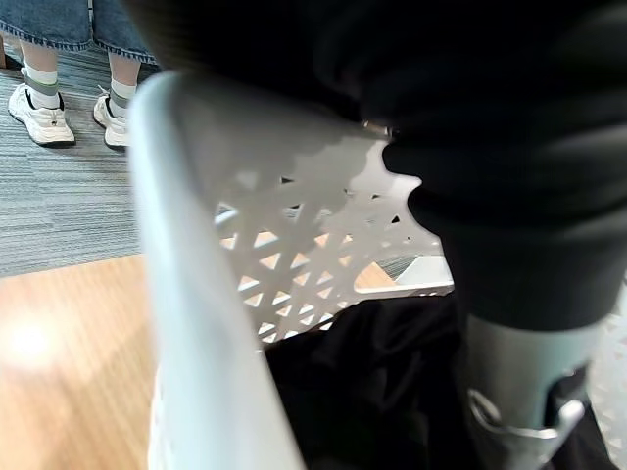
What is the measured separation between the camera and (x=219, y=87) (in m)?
0.062

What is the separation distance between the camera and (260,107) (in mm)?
67

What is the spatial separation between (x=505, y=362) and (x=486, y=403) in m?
0.019

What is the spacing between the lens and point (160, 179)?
0.053 metres

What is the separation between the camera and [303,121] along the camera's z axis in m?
0.075

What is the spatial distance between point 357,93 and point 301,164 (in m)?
0.026

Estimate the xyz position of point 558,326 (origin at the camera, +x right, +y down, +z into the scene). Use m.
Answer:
(0.047, 0.015, 0.060)

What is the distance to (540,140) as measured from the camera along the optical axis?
45 mm

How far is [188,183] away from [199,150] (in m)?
0.015

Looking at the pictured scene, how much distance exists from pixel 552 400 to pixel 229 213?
0.301ft

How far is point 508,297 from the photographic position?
6.0 centimetres

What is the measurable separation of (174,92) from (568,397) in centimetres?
10.8

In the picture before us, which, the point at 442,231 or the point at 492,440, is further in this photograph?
the point at 492,440

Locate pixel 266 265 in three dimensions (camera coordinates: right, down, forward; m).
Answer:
(-0.019, 0.005, 0.108)

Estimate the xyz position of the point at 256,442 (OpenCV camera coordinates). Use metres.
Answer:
(-0.009, 0.027, 0.044)

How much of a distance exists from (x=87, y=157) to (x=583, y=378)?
3.910ft

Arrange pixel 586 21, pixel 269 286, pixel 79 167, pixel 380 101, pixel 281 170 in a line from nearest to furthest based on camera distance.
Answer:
pixel 586 21 < pixel 380 101 < pixel 281 170 < pixel 269 286 < pixel 79 167

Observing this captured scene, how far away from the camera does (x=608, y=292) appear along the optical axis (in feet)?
0.185

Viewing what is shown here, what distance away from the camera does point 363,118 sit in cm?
7.0

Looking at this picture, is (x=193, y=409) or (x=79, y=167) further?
(x=79, y=167)

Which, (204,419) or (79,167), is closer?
(204,419)

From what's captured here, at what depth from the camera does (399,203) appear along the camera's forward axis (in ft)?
0.399

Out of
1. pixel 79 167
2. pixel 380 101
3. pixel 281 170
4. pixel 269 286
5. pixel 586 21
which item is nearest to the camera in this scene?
pixel 586 21
